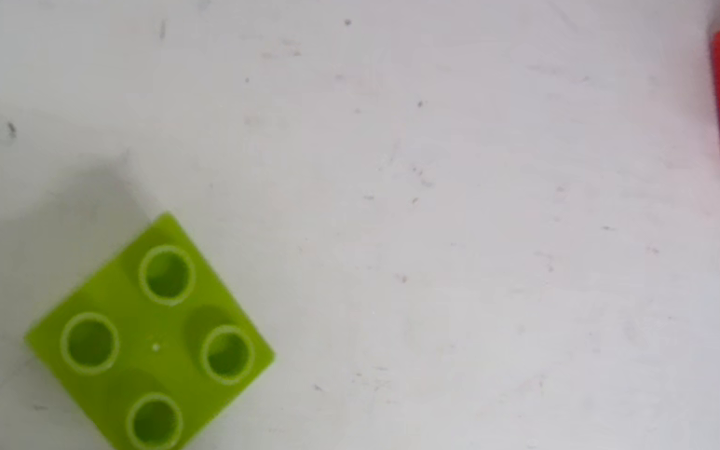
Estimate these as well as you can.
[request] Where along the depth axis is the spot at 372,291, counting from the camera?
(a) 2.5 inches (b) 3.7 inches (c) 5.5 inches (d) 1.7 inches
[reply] (c)
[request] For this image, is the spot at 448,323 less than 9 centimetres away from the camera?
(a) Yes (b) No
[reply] (b)
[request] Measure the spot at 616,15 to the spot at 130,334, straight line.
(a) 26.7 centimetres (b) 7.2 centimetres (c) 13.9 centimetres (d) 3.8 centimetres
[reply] (c)
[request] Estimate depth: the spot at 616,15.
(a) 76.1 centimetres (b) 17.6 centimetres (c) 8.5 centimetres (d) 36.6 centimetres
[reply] (b)
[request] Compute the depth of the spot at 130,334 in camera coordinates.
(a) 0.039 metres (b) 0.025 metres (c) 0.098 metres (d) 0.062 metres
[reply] (c)
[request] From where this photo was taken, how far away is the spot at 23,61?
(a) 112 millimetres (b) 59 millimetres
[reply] (a)
